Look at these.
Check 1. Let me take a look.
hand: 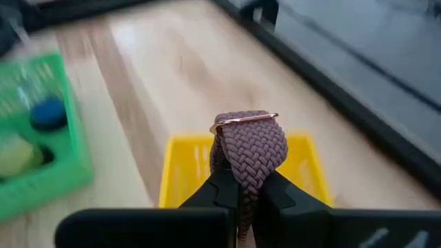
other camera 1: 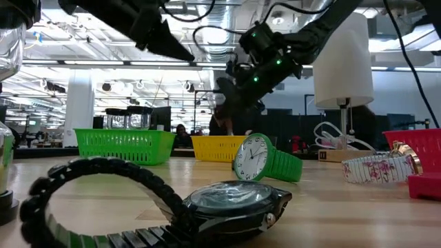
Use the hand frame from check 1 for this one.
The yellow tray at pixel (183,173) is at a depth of 18.4 centimetres.
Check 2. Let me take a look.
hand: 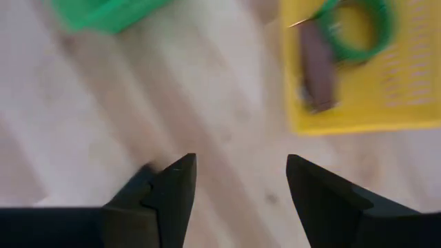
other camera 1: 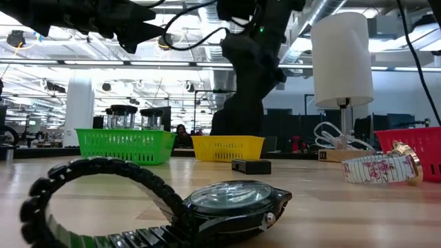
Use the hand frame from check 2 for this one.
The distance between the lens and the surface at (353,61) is 20.8 centimetres.
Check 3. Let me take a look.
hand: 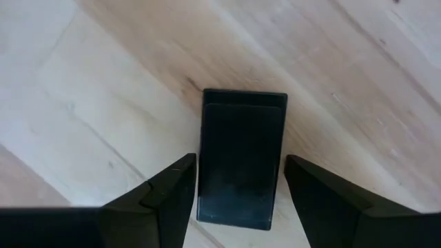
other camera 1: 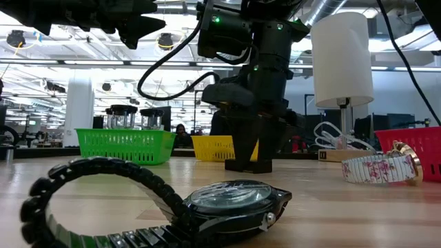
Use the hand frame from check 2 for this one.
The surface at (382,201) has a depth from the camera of 6.2 centimetres.
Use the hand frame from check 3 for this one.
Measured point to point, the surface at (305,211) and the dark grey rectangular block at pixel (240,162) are 3.3 centimetres apart.
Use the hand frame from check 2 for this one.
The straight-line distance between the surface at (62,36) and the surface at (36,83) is 5.4 centimetres.
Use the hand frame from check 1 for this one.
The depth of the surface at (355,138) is 24.3 centimetres.
